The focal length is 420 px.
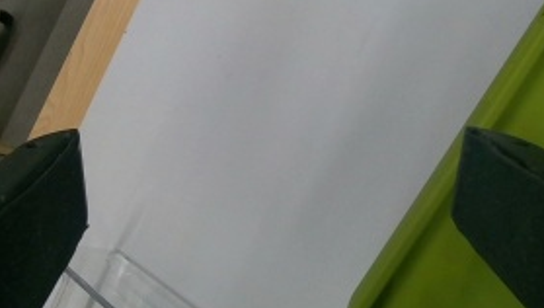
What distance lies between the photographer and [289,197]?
0.893 feet

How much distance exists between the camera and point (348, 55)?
277 mm

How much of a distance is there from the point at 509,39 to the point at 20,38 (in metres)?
1.75

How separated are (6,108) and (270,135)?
1539 millimetres

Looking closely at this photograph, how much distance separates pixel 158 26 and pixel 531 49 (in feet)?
0.97

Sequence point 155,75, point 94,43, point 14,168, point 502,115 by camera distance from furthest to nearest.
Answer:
point 94,43 > point 155,75 > point 502,115 > point 14,168

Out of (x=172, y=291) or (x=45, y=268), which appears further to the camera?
(x=172, y=291)

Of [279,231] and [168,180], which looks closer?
[279,231]

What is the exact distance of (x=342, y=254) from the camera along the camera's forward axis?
0.826ft

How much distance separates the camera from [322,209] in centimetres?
26.2

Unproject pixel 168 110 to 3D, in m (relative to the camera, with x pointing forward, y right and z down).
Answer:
(0.329, -0.083, -0.035)

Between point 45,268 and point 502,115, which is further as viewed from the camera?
point 502,115

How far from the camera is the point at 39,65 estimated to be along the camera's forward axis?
143.8 cm

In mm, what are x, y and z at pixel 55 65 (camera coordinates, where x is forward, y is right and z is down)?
(1399, -765, -312)

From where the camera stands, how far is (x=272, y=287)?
0.26m

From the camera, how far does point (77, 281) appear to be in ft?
1.06

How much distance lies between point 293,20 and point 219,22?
64 millimetres

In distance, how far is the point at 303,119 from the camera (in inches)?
11.03

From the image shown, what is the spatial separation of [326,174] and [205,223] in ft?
0.30

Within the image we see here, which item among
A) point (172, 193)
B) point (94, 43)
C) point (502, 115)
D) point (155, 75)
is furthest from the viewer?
point (94, 43)

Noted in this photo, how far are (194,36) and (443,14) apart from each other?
0.18 meters

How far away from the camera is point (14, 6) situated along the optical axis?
1.60m

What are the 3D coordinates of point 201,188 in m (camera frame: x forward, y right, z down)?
(0.300, -0.051, 0.024)
